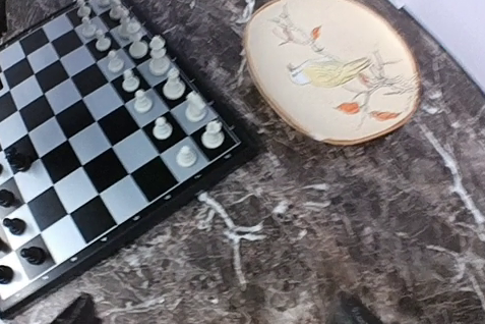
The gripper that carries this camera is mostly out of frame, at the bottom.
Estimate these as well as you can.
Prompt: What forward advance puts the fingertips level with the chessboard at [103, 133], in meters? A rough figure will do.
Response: 0.22

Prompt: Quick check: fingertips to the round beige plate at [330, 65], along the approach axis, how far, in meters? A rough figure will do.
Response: 0.30

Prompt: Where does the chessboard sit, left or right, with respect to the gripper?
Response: left

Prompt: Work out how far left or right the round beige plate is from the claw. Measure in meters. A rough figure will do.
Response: right 0.13

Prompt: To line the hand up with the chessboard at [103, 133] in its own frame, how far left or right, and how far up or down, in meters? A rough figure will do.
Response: left 0.10 and down 0.04

